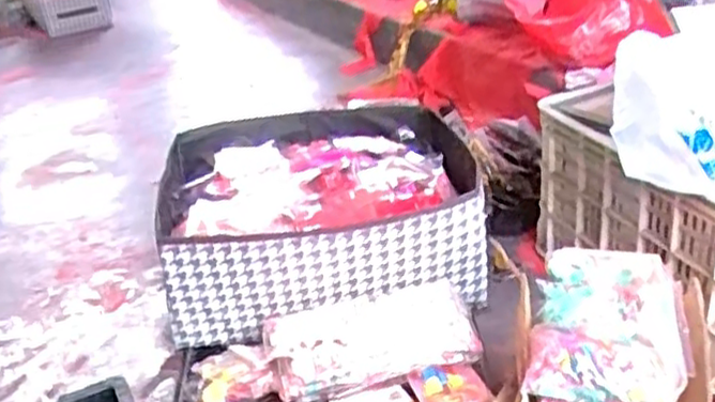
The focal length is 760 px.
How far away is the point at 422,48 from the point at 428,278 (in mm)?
1497

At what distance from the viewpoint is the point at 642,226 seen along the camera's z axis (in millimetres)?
1152

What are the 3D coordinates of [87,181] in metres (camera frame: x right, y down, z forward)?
(-0.754, -0.055, 2.119)

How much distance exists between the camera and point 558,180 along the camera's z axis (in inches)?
52.53

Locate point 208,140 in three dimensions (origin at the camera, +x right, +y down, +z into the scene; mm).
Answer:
(-226, -92, 1149)

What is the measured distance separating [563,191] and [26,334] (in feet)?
3.240

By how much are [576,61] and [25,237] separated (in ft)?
4.313

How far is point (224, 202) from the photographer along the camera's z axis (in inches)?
39.58

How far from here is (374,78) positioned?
2.493 metres

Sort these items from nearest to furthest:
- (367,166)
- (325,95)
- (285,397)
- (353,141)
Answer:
(285,397) < (367,166) < (353,141) < (325,95)

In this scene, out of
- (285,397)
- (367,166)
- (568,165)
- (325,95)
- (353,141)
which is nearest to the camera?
(285,397)

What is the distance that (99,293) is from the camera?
4.453 ft

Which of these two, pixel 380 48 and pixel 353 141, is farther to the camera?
pixel 380 48

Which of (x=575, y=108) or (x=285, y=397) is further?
(x=575, y=108)

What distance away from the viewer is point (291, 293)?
921mm

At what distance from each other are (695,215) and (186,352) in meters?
0.708

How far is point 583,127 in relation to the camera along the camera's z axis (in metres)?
1.301

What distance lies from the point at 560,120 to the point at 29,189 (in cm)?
147.0

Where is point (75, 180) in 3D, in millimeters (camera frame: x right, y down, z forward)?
(-768, -57, 2068)

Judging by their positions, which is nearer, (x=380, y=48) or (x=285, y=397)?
(x=285, y=397)

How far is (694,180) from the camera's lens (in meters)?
0.990

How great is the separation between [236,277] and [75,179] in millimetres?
1335

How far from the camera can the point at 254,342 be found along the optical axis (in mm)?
962
